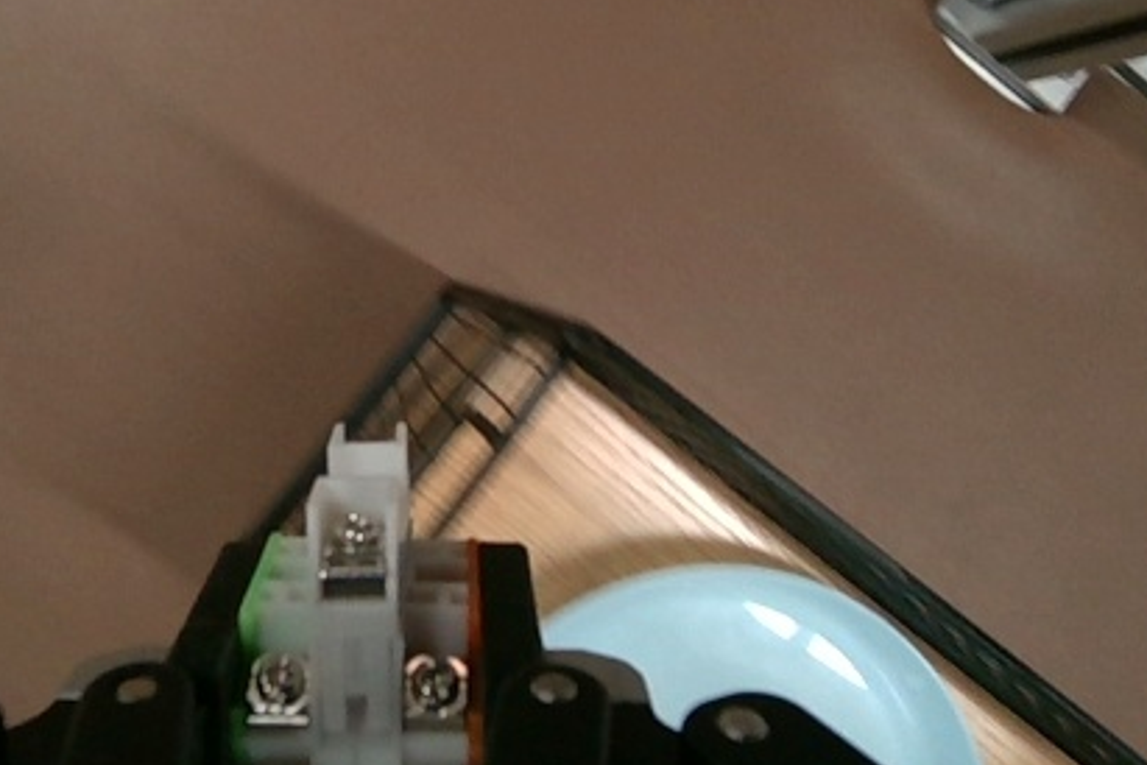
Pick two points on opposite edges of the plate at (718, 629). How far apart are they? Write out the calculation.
Real span: about 13.1 cm
Edge pixels: (587, 596), (972, 739)
Span in the image = sqrt((972 - 587)^2 + (739 - 596)^2) = 411 px
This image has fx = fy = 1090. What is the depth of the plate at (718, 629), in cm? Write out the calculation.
Distance = focal length * real span / span in the image = 1090 * 13.1 / 411 = 34.7 cm
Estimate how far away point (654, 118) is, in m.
0.511
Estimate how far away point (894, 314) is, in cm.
52.2
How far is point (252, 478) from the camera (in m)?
0.492
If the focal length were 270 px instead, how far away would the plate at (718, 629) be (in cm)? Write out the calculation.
Distance = focal length * real span / span in the image = 270 * 13.1 / 411 = 8.6 cm
